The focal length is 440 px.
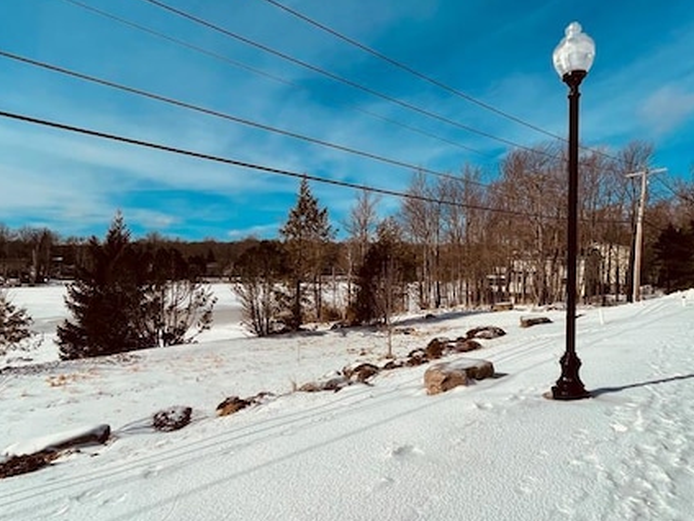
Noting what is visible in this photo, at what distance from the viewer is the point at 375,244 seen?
22.9m

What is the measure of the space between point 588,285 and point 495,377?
2935 cm

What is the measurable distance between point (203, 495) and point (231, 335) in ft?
61.0

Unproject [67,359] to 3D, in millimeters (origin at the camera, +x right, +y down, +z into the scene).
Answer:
(-9491, 3386, 14652)

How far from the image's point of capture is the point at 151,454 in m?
4.48

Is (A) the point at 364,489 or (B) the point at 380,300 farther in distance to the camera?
(B) the point at 380,300

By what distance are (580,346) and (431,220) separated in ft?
87.6

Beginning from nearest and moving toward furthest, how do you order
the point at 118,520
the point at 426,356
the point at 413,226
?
the point at 118,520 < the point at 426,356 < the point at 413,226

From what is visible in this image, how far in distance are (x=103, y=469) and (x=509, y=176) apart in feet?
97.9

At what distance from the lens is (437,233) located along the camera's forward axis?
115 feet

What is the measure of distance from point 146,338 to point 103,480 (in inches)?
602

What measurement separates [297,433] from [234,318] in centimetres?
2498

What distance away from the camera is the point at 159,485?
331cm

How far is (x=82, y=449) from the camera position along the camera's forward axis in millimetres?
5793

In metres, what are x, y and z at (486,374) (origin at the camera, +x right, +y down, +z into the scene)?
(1.86, 1.53, 5.94)

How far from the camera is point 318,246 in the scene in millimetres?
21733

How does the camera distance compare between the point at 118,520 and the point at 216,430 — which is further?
the point at 216,430

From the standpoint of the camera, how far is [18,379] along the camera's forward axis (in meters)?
11.8

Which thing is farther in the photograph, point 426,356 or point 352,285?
point 352,285

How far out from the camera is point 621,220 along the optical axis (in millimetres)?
32140

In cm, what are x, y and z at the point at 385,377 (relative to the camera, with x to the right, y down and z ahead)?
(62, 194, 725)

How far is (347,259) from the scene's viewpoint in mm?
26988

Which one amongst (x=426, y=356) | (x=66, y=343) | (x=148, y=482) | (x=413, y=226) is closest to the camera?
(x=148, y=482)
